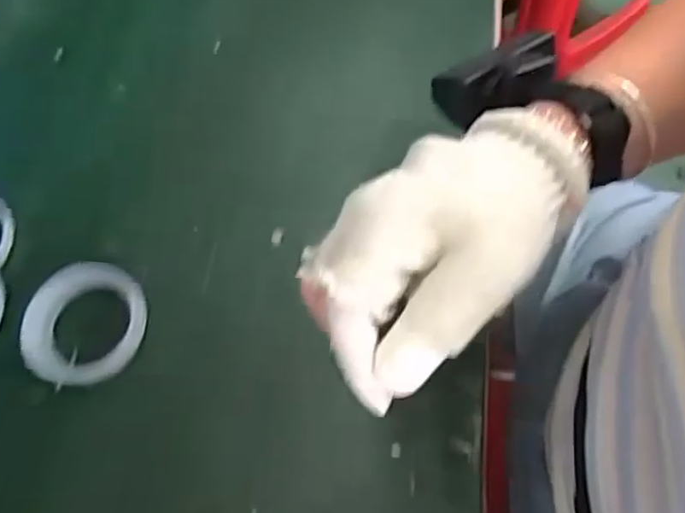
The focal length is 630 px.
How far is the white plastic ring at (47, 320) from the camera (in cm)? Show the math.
Opposite edges: (20, 324), (147, 324)
Actual span ≈ 7.0 cm
Apparent span = 147 - 20 = 127 px
Distance = focal length × actual span / apparent span = 630 × 7.0 / 127 = 34.7 cm
